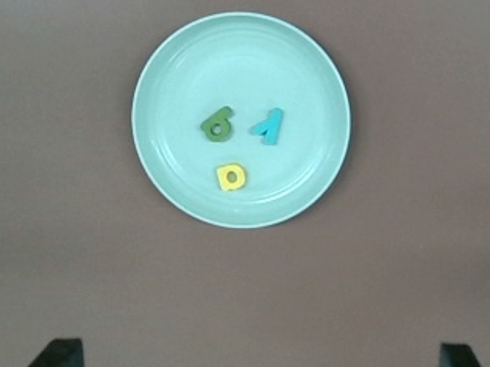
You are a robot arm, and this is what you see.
1. Does a 30 centimeters opening suffice to grasp the blue plate at x=242, y=114 across its width?
yep
